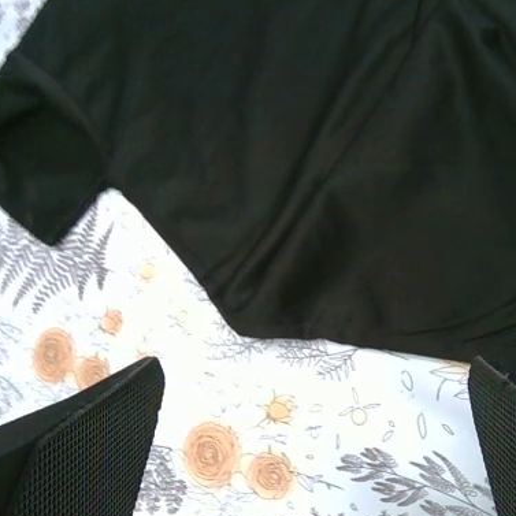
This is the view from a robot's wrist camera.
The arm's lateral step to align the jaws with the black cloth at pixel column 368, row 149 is 3 centimeters right.
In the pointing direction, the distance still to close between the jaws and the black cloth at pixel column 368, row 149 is 19 centimeters.
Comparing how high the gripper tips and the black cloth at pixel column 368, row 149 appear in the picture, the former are lower.
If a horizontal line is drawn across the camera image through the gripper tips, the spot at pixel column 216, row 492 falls below it.
